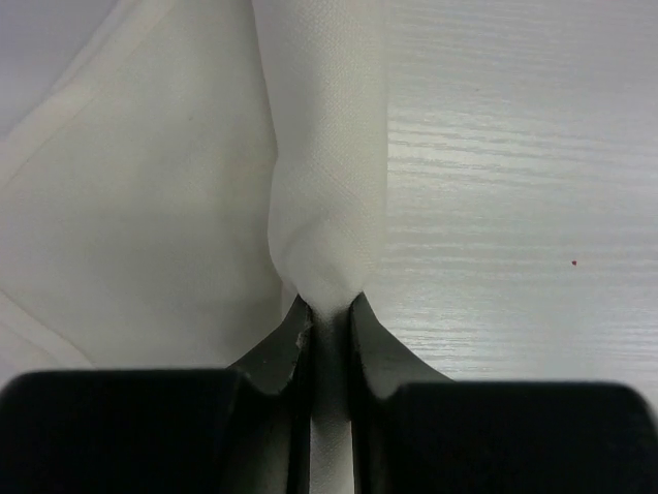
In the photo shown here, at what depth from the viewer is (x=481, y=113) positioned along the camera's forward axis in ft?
0.499

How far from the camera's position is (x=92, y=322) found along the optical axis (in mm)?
155

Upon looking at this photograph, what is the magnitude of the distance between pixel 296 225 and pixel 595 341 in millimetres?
131

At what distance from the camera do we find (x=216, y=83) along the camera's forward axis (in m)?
0.148

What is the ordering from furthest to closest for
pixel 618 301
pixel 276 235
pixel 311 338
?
pixel 618 301
pixel 276 235
pixel 311 338

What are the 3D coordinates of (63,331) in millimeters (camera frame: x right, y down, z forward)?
(-102, 32, 155)

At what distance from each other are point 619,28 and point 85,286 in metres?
0.225

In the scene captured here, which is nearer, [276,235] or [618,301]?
[276,235]

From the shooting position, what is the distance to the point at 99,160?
150 mm

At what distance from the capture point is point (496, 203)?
0.511 feet

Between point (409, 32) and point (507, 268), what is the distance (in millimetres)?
97

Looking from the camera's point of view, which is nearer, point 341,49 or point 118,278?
point 341,49

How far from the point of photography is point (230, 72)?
148 millimetres

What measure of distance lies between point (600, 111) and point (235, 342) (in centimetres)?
16.8

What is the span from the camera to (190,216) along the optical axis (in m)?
0.153

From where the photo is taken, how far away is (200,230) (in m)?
0.153

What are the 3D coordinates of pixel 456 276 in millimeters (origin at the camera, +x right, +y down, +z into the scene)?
(50, 12, 158)

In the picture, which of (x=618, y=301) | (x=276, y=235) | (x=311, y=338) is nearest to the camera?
(x=311, y=338)

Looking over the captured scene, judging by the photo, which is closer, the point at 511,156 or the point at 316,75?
the point at 316,75

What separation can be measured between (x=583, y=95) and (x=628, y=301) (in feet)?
0.276

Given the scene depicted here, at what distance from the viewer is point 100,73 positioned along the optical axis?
0.482 feet

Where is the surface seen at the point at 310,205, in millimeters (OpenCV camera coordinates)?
(-6, -13, 128)

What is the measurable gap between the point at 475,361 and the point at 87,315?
0.153 m
